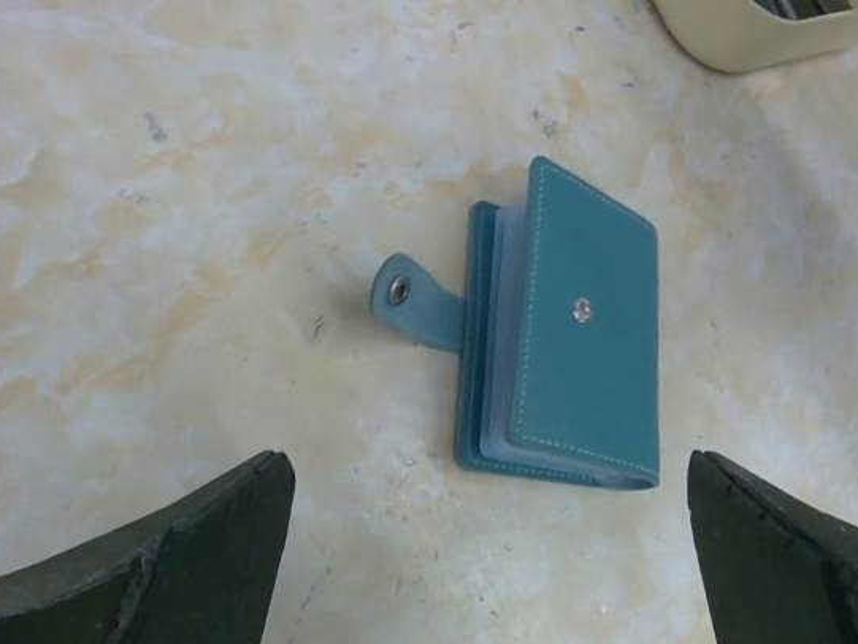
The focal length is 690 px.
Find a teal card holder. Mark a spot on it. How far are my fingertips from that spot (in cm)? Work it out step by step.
Where the fingertips would meet: at (486, 470), depth ~ 14.9 cm
Teal card holder: at (547, 332), depth ~ 22.4 cm
Forward = object depth - fingertip depth = 22.4 - 14.9 = 7.5 cm
Right of the fingertips ~ 2.0 cm
Down from the fingertips ~ -3.5 cm
Total distance = sqrt(forward**2 + right**2 + down**2) = sqrt(7.5**2 + 2.0**2 + (-3.5)**2) = 8.5 cm
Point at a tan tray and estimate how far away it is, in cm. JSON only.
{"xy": [730, 32], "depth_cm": 32.4}
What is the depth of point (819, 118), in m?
0.384
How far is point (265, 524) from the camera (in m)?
0.132
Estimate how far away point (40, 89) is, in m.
0.207
